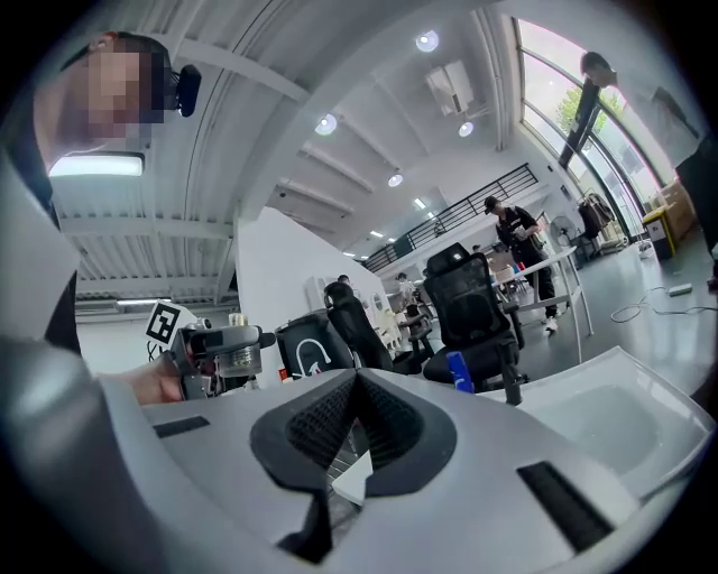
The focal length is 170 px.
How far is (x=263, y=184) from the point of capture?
139.4cm

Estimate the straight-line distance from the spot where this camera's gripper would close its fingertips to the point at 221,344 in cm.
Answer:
18.7

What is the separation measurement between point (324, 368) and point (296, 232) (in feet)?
9.834

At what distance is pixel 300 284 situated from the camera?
2.926 meters

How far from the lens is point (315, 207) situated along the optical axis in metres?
6.241

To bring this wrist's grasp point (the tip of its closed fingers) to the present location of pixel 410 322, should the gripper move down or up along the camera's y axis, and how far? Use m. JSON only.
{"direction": "down", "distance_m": 0.195}

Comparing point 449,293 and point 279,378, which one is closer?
point 449,293

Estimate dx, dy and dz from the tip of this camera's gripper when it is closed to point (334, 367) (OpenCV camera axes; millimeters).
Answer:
(-189, 630, 1238)

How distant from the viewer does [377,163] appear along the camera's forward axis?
5.332 m

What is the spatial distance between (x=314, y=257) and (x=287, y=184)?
11.078 ft

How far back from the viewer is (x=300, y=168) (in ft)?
15.379

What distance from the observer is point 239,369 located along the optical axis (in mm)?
205

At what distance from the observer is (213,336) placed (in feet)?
0.591

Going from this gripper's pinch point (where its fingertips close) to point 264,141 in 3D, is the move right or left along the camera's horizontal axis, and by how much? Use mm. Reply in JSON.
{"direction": "left", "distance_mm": 837}

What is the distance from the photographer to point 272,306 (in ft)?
5.532

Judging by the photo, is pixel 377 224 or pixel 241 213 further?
pixel 377 224

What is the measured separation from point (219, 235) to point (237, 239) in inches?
21.86

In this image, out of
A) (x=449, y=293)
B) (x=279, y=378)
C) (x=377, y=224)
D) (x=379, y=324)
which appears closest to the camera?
(x=449, y=293)

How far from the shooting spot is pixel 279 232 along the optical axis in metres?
3.040

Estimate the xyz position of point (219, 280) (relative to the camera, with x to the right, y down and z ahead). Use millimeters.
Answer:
(-2685, -104, 2754)

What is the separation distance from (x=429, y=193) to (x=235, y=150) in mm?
6426

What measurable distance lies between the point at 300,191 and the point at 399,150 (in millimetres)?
3750

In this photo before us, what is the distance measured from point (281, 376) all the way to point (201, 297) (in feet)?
13.105

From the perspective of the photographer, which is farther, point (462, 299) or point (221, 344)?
point (462, 299)

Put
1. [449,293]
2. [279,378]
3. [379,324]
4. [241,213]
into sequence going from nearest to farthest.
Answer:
[449,293]
[279,378]
[241,213]
[379,324]

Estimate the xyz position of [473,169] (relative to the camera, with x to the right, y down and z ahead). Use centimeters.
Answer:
(392.2, -394.8, 442.4)

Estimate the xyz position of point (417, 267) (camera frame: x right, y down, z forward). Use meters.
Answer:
(2.163, -0.682, 5.939)
